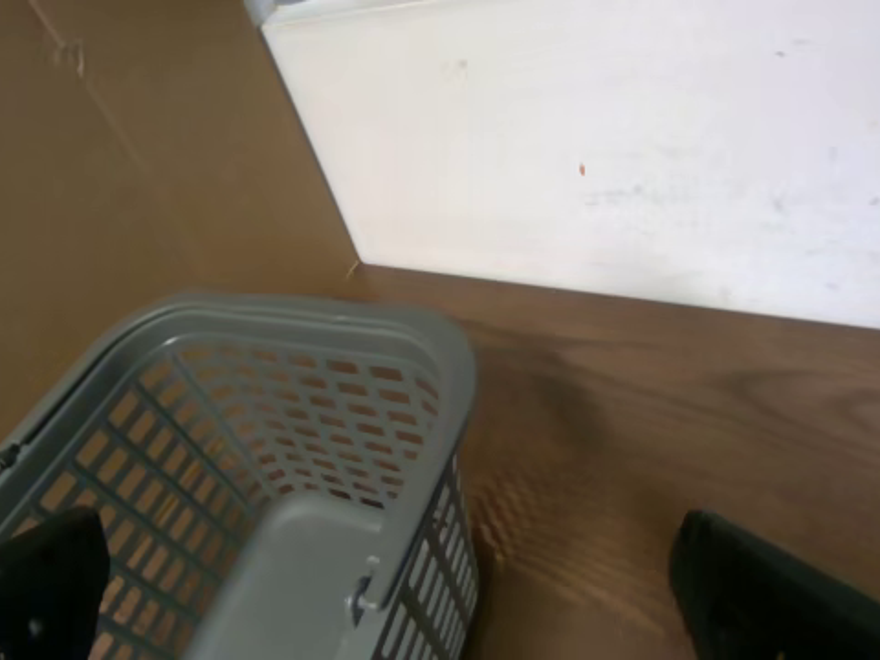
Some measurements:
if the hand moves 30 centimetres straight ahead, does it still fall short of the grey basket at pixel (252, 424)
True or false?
true
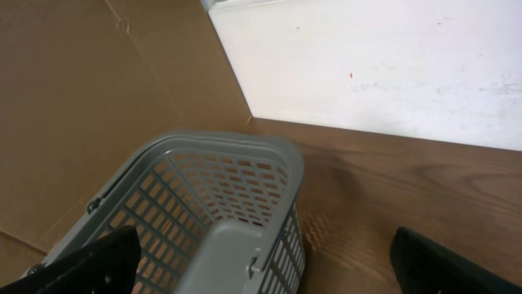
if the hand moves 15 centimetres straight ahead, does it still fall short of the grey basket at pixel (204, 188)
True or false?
true
